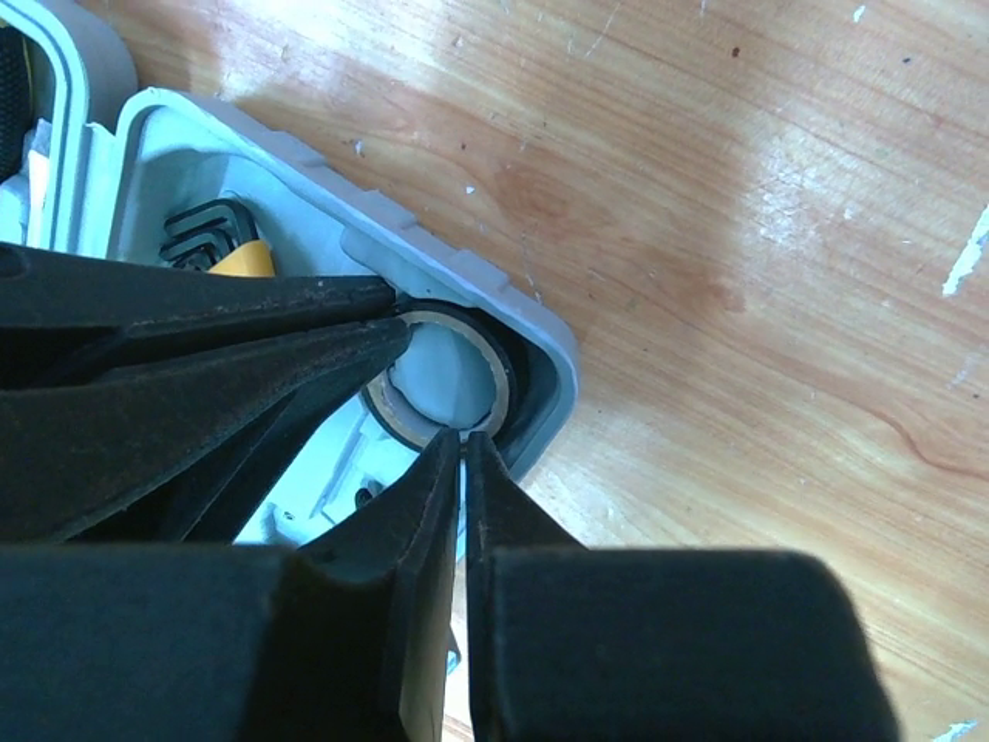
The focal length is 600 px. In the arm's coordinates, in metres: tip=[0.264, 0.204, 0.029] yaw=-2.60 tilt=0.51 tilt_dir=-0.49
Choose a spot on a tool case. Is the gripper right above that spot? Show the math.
Tool case: pixel (139, 155)
Going straight down, the gripper lands at: (473, 431)
Gap right in the picture ~ -0.079 m
Gap up in the picture ~ 0.066 m
Picture right, in the arm's axes = (cos(yaw), sin(yaw)) = (cos(-2.60), sin(-2.60)) = (-0.857, -0.516)
Picture up, in the arm's axes = (-sin(yaw), cos(yaw)) = (0.516, -0.857)
Move = gap right * picture right + gap up * picture up = -0.079 * (-0.857, -0.516) + 0.066 * (0.516, -0.857) = (0.102, -0.016) m
Target = tip + move = (0.264, 0.204) + (0.102, -0.016) = (0.366, 0.188) m
Distance to move = sqrt(0.102**2 + (-0.016)**2) = 0.103 m
Lined up (within 0.02 m)? 0.103 >= 0.02, so no
